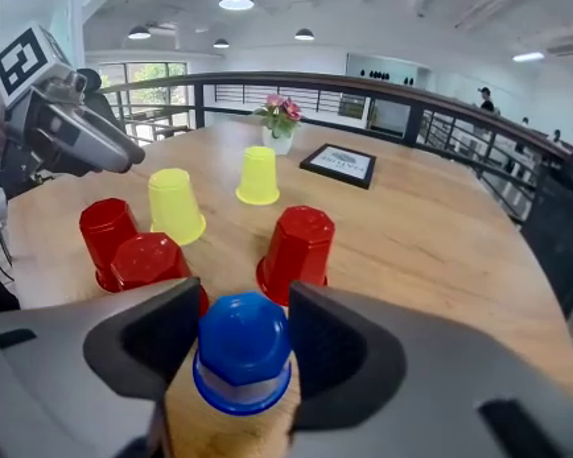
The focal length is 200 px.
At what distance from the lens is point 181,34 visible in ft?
10.335

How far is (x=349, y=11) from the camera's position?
297.7cm

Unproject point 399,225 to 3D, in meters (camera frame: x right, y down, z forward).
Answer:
(0.183, -0.001, 0.319)

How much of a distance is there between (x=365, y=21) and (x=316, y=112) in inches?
107.34

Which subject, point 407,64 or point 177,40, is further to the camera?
point 407,64

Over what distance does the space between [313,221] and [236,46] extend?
6.868 meters

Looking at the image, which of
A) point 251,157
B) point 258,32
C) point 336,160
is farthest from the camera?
point 258,32

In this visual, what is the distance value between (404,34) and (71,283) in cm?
626.2

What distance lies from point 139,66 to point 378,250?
6378 mm

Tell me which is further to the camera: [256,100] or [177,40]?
[256,100]

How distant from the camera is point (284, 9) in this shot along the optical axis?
125.47 inches

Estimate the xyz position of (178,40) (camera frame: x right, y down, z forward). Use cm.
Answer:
(-261.9, -485.1, 321.9)

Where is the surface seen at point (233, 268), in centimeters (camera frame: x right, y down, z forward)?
(-5.7, 4.4, 21.5)

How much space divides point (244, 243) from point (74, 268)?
210 mm

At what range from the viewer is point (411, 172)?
20.19 inches

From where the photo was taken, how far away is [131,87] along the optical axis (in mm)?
1190

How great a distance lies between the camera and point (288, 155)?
1.611 ft

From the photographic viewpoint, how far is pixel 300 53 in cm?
424.6

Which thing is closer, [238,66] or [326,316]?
[326,316]

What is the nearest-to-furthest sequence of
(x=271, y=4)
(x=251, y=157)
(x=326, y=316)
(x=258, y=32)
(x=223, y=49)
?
1. (x=326, y=316)
2. (x=251, y=157)
3. (x=271, y=4)
4. (x=258, y=32)
5. (x=223, y=49)

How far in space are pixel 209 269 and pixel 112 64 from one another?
6.039 meters

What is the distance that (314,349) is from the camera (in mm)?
82

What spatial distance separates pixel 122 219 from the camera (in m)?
0.140
